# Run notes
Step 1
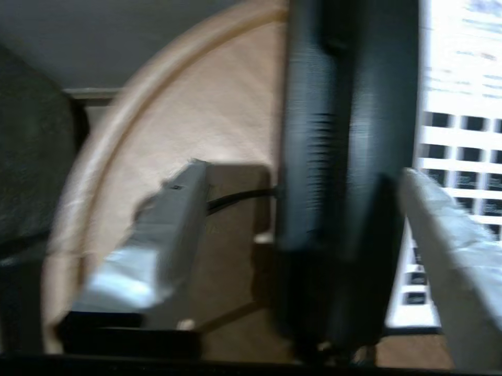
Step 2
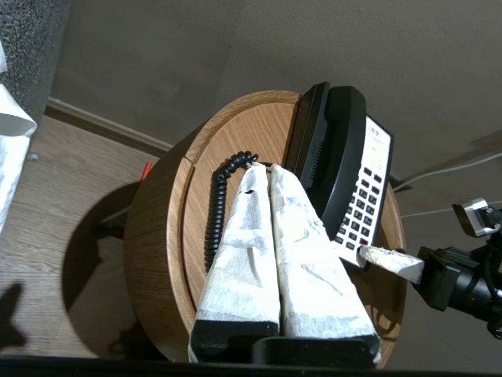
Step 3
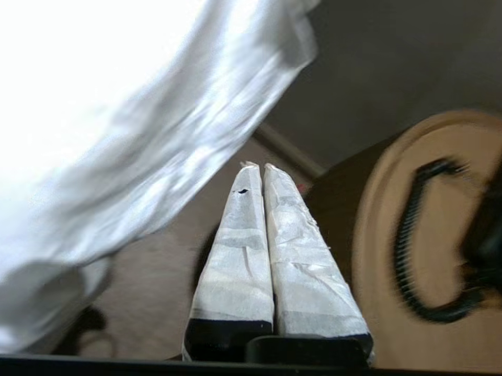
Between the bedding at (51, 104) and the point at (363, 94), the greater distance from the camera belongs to the point at (363, 94).
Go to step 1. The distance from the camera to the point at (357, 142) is 16.1 cm.
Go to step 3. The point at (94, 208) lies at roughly 22.4 cm from the camera.
